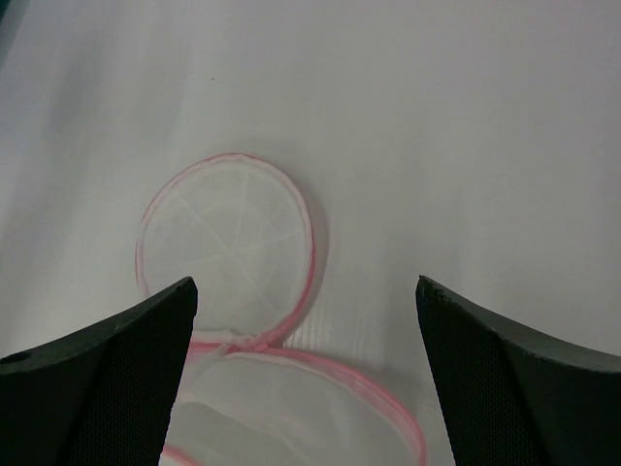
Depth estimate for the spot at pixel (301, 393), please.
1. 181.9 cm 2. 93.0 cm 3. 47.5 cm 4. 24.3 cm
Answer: 4.
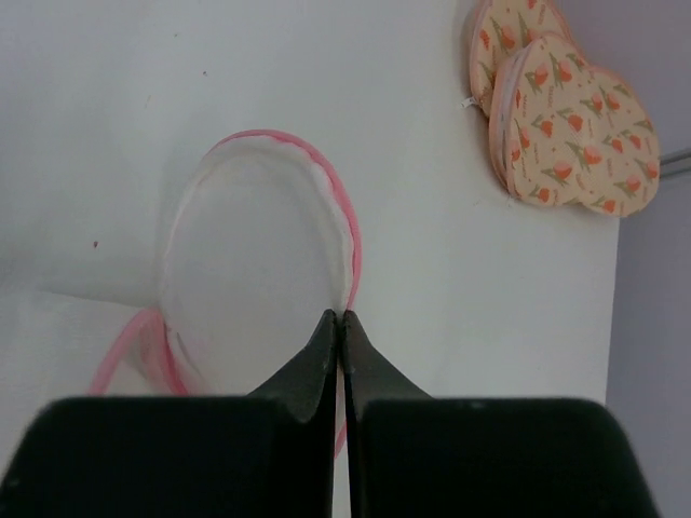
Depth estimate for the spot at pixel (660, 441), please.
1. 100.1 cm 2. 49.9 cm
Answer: 2.
